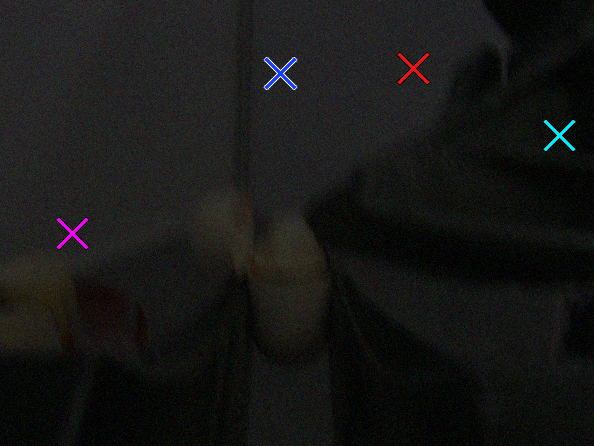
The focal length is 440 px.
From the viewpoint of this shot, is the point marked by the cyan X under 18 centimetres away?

Yes

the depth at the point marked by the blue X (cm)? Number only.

96.2

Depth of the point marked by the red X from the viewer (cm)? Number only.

80.5

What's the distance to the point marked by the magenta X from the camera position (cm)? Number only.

75.0

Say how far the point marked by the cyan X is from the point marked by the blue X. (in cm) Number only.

89.9

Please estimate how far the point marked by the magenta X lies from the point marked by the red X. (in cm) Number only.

68.4

